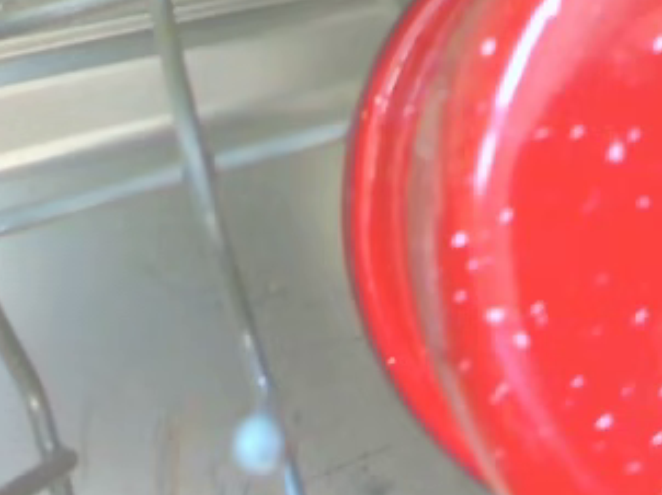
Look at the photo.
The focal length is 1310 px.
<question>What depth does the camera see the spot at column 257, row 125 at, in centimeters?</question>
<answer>51 cm</answer>
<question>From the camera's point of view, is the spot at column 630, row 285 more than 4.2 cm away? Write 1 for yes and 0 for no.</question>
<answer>1</answer>
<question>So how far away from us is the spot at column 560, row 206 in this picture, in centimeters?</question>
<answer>10 cm</answer>
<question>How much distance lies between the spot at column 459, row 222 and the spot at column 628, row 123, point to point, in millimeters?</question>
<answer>15 mm</answer>
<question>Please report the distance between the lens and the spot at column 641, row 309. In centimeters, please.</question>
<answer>10 cm</answer>
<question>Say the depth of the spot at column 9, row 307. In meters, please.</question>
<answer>0.49 m</answer>
